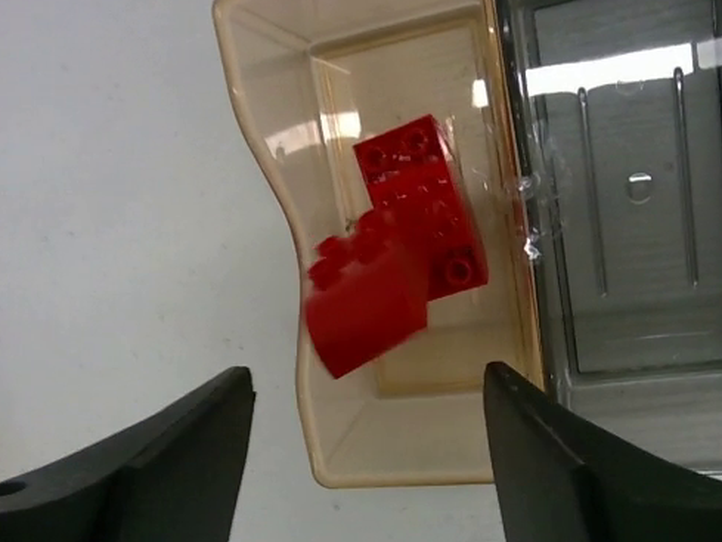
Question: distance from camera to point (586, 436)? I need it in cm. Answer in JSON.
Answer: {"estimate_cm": 9.1}

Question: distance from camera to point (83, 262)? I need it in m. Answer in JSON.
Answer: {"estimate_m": 0.282}

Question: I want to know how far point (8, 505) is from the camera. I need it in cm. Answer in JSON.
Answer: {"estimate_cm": 6.6}

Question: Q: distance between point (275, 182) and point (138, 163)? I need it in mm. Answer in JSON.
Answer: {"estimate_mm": 101}

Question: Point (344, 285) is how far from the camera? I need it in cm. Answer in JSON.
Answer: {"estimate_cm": 17.8}

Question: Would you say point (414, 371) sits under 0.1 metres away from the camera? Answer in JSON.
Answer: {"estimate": false}

